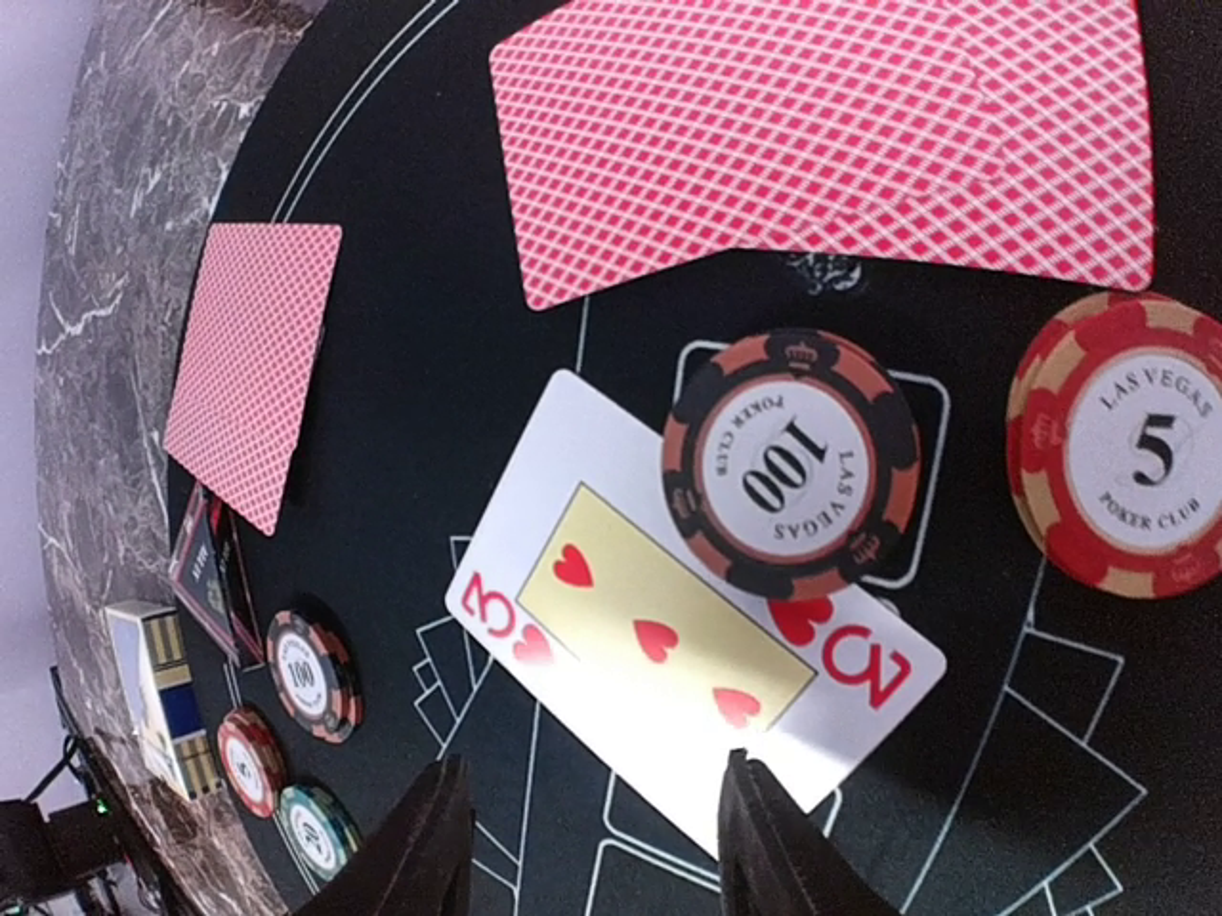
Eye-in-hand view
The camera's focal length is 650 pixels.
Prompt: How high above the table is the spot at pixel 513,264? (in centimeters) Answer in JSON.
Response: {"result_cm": 0.0}

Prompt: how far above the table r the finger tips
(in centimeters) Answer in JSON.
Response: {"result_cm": 3.0}

